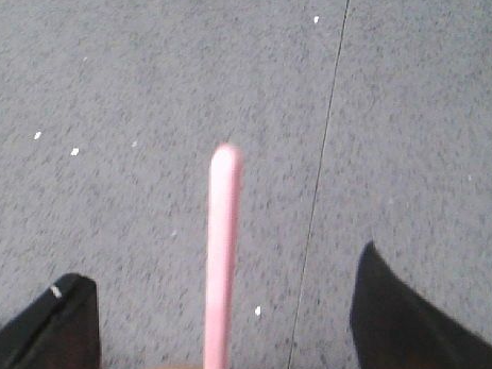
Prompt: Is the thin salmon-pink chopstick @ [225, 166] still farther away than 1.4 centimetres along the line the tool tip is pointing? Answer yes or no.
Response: yes

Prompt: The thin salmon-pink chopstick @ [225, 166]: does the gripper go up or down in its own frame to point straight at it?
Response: up

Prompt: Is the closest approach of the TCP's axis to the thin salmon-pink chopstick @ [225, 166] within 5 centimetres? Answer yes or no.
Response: yes

